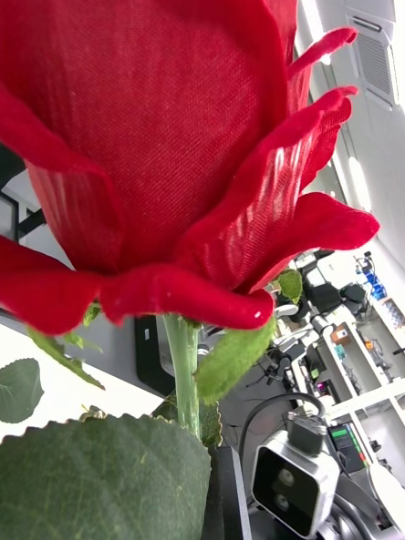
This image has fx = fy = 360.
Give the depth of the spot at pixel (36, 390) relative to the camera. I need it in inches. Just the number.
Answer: 21
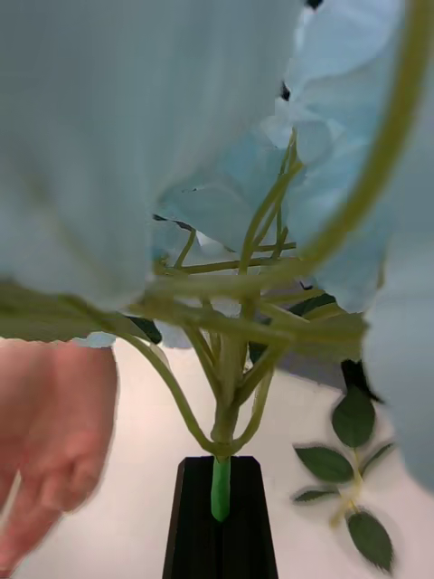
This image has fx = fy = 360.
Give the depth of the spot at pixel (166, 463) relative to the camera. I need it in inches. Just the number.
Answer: 16
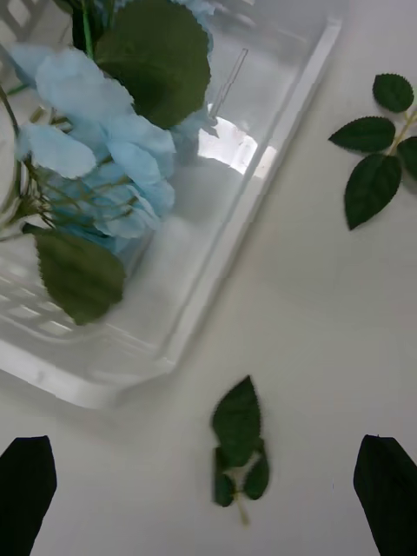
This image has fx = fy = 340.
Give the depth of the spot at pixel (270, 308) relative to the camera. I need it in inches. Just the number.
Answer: 12
